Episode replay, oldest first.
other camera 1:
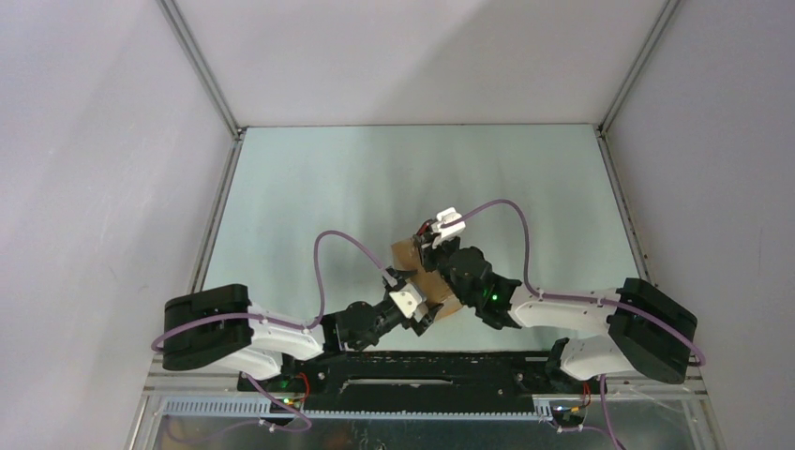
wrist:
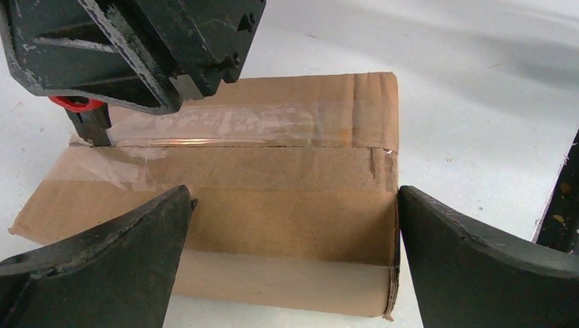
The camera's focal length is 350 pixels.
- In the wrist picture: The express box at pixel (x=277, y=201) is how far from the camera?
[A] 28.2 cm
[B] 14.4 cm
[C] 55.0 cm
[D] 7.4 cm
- B
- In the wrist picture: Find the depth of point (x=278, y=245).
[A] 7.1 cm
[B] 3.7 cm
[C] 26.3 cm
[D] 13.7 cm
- D
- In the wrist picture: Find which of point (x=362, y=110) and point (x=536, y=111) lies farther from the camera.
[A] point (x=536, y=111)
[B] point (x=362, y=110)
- A
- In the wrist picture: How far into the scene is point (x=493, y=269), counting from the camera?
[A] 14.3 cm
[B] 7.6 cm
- B
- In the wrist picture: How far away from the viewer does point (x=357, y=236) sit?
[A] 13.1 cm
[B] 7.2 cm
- A
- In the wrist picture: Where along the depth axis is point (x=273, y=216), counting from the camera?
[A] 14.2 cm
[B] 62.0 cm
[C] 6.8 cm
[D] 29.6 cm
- A
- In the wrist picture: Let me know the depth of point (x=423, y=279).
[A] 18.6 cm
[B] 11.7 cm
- B
